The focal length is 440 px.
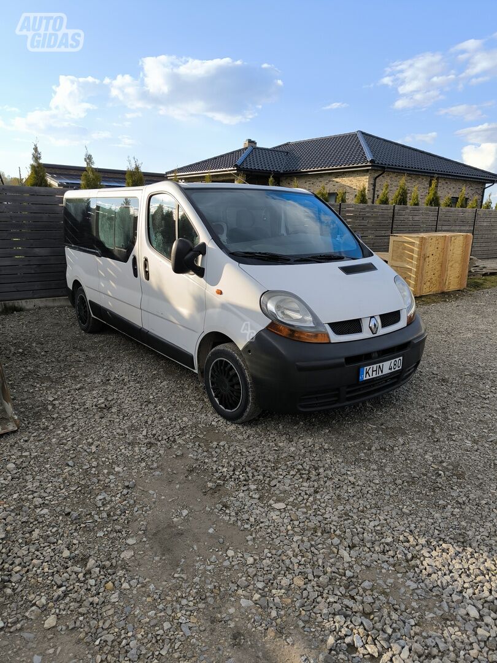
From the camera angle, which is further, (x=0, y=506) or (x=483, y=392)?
(x=483, y=392)

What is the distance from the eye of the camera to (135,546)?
2441 mm

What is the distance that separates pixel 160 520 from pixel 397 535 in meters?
1.39

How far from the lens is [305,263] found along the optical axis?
12.3ft

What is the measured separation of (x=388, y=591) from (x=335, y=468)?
40.8 inches

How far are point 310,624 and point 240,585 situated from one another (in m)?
0.38

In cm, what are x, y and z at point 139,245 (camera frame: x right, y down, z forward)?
(-112, -89, 455)

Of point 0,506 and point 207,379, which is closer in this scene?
point 0,506

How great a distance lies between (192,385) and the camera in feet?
14.9

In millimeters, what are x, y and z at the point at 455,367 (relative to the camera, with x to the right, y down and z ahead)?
(2461, 427, 5262)

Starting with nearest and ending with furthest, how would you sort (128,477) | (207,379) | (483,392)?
(128,477) → (207,379) → (483,392)

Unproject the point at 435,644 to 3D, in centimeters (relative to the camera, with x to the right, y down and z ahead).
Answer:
(80, 134, 189)

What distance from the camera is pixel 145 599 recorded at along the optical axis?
210cm

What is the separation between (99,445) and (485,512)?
2731 millimetres

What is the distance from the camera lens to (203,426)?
3732 millimetres

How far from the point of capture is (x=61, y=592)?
2.14 meters

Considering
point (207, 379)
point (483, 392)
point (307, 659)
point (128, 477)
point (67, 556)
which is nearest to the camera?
point (307, 659)

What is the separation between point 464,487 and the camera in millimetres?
2988

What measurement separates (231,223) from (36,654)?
10.5ft

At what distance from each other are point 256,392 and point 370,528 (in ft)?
4.14

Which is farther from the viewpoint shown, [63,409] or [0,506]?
[63,409]

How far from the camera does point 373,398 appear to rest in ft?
12.1

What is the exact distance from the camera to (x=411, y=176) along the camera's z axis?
23.5 m
